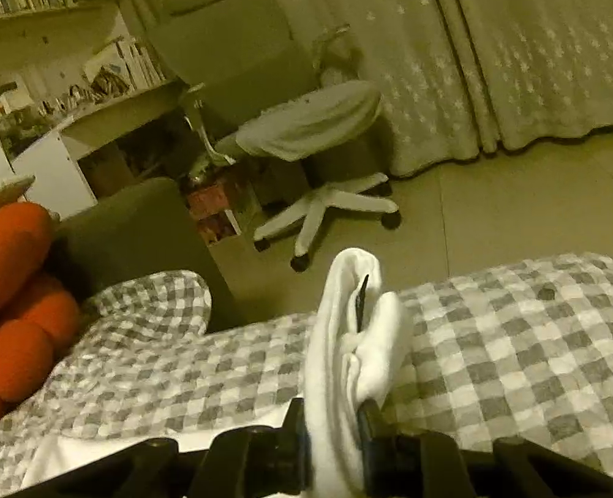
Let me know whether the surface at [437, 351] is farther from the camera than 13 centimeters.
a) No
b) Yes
b
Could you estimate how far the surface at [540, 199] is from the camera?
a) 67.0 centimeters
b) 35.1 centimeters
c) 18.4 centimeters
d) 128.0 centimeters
d
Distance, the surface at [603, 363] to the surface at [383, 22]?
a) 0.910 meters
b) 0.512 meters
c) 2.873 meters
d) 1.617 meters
d
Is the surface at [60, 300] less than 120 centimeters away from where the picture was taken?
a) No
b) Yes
b
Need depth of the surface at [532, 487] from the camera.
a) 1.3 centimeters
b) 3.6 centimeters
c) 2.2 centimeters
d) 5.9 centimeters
d
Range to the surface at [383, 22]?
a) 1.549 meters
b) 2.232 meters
a
